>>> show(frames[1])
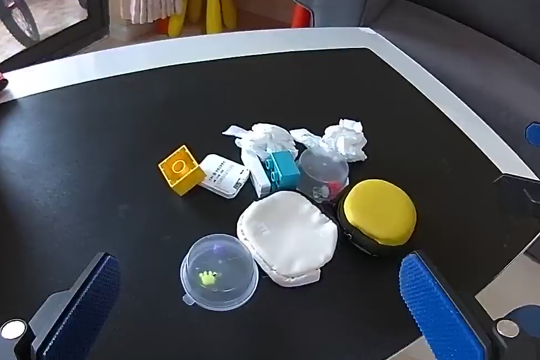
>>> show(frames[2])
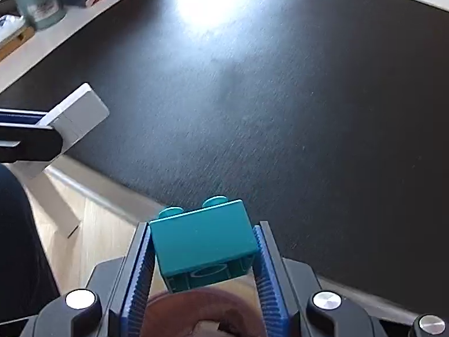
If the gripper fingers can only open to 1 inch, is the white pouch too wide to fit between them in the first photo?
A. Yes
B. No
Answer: A. Yes
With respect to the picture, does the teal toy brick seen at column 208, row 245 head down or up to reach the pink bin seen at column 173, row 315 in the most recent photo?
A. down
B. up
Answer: A. down
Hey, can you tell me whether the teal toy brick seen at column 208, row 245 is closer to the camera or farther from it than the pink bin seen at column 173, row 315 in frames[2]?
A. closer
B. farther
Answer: A. closer
